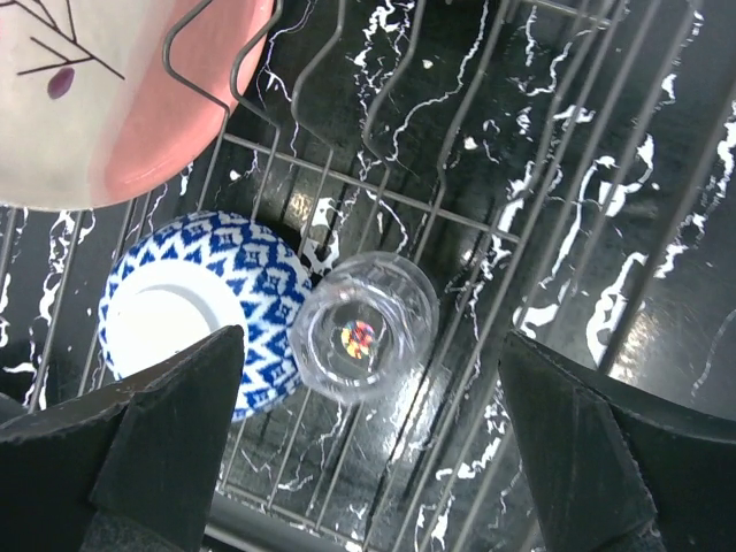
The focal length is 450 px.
If the image were rotated by four quarter turns, would the blue-and-white patterned bowl at 211,270 sit on the left or right?
=> left
Is the blue-and-white patterned bowl at 211,270 more or less of a hazard to an arm working on the left side of the view than to one on the right?
=> more
